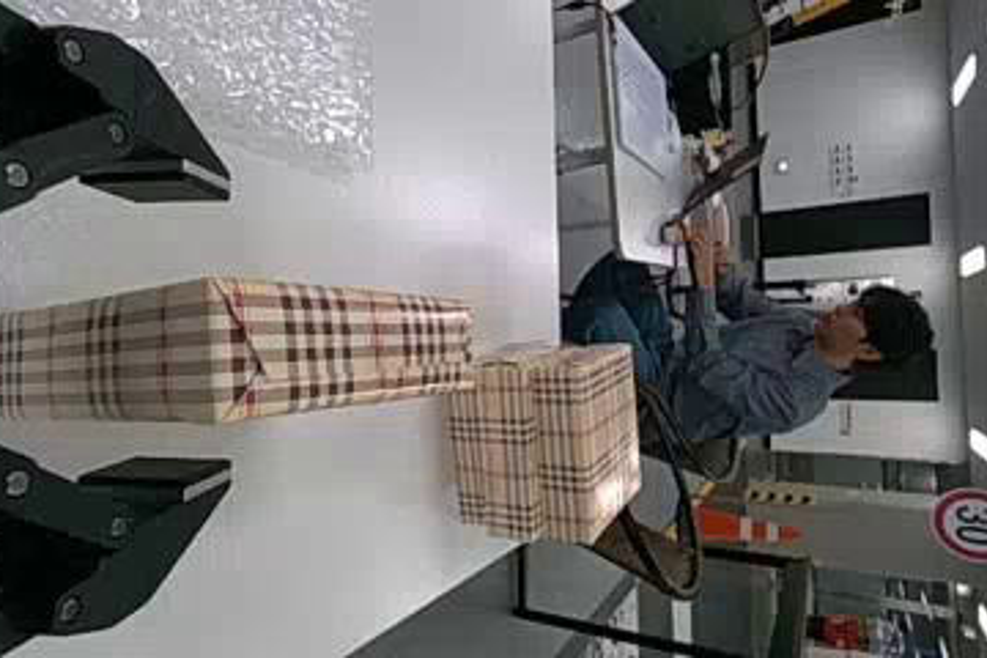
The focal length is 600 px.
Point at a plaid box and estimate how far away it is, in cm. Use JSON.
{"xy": [209, 349], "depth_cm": 12.5}
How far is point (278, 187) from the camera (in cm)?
27.5
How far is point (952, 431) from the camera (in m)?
8.63
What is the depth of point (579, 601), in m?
2.77
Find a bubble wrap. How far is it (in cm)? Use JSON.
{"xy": [261, 61], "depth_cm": 23.8}
